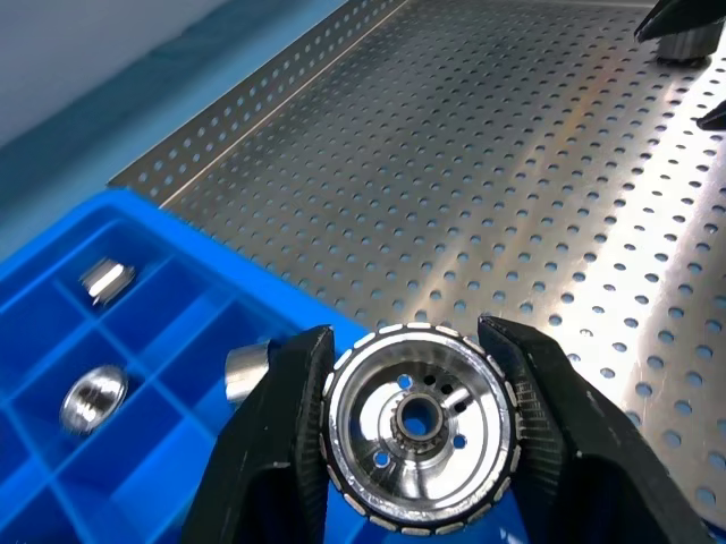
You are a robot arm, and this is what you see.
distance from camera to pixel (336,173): 38.4 cm.
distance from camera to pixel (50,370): 24.0 cm.
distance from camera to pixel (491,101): 39.5 cm.
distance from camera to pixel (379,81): 44.8 cm.
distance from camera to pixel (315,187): 37.6 cm.
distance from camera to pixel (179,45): 52.9 cm.
